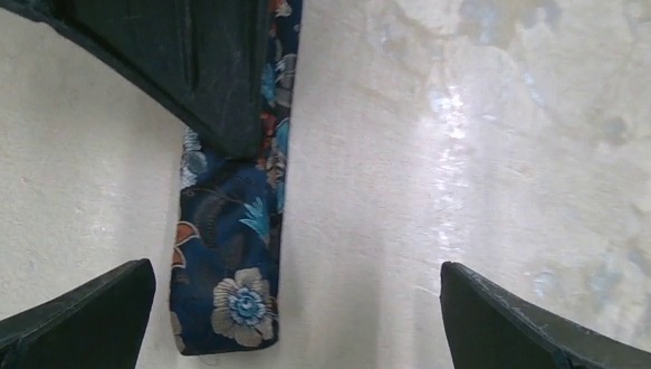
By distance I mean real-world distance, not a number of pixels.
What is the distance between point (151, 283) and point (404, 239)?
0.100 meters

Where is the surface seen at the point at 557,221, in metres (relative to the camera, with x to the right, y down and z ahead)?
(0.098, 0.016, 0.205)

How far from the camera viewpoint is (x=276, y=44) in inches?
7.94

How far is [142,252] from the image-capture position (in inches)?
7.38

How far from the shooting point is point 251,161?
180 mm

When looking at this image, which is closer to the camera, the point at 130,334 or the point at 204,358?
the point at 130,334

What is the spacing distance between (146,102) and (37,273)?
0.260 ft

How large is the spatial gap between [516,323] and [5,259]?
0.184 metres

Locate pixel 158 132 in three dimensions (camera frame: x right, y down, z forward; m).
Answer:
(-0.069, -0.021, 0.196)

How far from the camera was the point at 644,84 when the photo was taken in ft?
0.722

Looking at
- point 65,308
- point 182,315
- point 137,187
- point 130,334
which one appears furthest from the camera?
point 137,187

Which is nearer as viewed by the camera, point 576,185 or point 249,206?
point 249,206

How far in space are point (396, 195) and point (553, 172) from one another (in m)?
0.070

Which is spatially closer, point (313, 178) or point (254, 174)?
point (254, 174)

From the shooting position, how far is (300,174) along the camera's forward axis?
0.199 m

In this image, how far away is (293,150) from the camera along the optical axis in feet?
0.657

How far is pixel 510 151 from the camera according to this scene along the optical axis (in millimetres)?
209

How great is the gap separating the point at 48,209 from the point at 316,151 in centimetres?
10.9

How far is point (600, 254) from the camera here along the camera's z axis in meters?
0.204

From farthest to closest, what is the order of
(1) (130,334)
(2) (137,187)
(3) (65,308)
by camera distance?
(2) (137,187), (1) (130,334), (3) (65,308)

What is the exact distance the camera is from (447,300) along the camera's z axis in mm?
140

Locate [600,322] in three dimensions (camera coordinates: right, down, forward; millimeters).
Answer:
(114, 57, 198)

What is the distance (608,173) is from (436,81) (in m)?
0.085
